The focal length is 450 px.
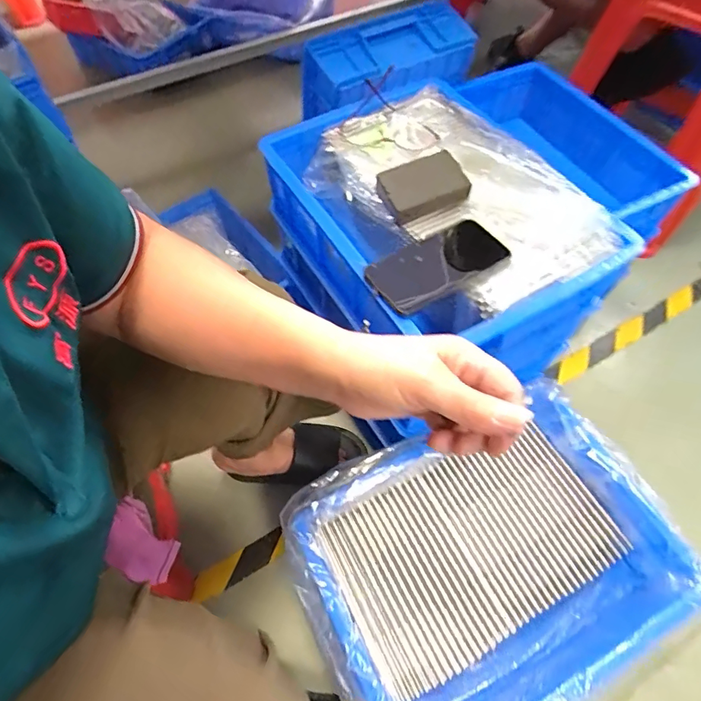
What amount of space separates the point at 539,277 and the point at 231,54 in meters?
1.286

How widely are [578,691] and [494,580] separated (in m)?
0.129

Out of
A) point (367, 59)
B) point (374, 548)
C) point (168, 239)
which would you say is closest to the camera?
point (168, 239)

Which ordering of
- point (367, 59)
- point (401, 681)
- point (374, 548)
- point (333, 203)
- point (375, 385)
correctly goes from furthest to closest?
point (367, 59) → point (333, 203) → point (374, 548) → point (401, 681) → point (375, 385)

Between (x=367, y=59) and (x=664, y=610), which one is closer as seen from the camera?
(x=664, y=610)

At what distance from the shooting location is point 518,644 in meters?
0.575

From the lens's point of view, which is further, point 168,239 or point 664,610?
point 664,610

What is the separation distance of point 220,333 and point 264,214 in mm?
1309

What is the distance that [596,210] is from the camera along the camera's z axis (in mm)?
517

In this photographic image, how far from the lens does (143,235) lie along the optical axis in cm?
33.8

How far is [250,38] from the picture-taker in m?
1.370

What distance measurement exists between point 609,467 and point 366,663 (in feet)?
1.255

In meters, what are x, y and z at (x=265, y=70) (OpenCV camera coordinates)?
(-0.259, -0.845, 1.377)

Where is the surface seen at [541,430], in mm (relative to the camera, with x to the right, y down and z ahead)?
(273, 115, 649)

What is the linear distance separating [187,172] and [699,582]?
5.417 ft

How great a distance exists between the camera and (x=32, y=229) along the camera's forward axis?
22.5 cm

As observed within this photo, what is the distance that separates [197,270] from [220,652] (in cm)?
26.5

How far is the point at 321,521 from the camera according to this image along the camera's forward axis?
54.5 centimetres

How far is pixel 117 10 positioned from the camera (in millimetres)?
1189

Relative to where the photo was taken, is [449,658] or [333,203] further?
[333,203]

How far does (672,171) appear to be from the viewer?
2.510 feet

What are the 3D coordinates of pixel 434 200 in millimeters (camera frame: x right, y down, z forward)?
(97, -174, 535)

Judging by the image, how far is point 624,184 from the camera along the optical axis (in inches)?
33.34
